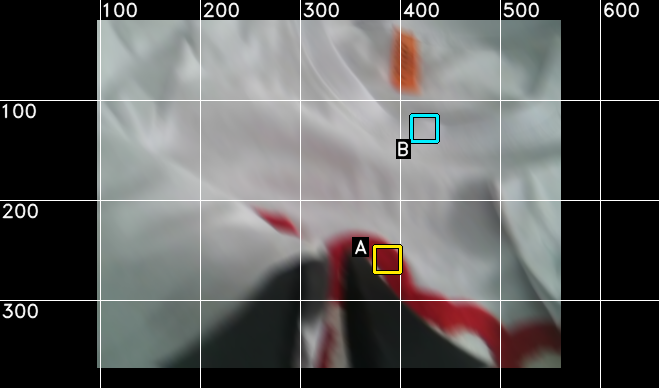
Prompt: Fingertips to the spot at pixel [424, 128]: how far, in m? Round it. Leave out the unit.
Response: 0.10

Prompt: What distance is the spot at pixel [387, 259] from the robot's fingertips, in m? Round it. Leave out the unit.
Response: 0.04

